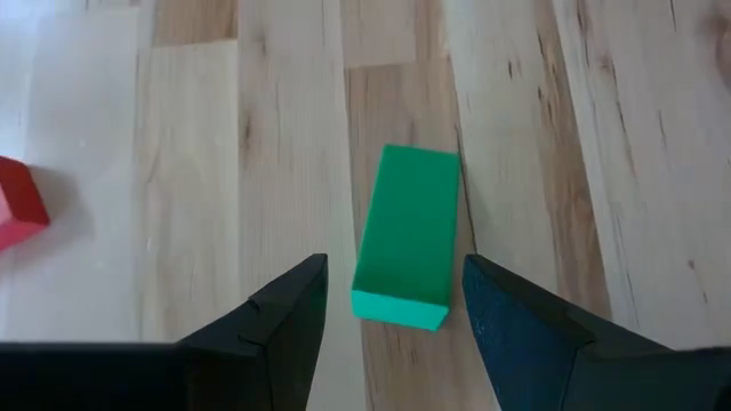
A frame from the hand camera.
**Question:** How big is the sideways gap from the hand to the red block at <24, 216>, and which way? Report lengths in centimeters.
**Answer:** left: 13.9 centimeters

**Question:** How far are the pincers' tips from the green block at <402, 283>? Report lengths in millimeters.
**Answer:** 4 millimeters

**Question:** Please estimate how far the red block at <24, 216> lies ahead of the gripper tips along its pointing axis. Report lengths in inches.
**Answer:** 1.2 inches

